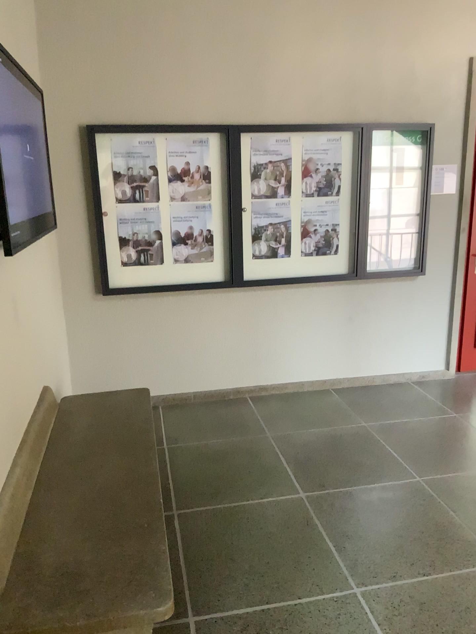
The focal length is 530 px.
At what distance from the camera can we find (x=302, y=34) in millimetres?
3611

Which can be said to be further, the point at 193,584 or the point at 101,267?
the point at 101,267

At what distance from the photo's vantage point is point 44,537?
70.8 inches

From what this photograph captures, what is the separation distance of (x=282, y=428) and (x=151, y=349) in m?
1.13

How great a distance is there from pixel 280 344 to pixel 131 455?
6.55 feet

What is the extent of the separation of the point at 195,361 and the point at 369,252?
5.12 ft

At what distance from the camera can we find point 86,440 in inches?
97.2

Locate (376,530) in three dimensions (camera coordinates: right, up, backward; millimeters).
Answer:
(662, -1043, -2504)

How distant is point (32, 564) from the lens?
1673 millimetres

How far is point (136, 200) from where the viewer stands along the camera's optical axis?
3621 millimetres

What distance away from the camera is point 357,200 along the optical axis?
3896 millimetres

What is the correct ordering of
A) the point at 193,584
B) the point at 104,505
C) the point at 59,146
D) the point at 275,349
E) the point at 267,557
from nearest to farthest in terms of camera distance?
the point at 104,505 → the point at 193,584 → the point at 267,557 → the point at 59,146 → the point at 275,349

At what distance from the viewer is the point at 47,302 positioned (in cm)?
301

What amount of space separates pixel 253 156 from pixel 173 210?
681 millimetres

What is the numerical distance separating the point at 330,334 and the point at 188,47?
7.55 feet

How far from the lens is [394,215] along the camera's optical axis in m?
4.04

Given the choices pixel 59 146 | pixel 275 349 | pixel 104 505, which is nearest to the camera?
pixel 104 505

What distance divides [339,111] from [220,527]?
288 cm

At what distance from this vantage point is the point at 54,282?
3.39 m

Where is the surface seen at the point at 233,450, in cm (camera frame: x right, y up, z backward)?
(-2, -87, -328)

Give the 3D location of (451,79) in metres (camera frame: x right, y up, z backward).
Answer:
(1.58, 1.70, -3.89)

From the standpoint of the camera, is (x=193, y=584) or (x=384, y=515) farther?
(x=384, y=515)

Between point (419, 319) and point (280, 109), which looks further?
point (419, 319)
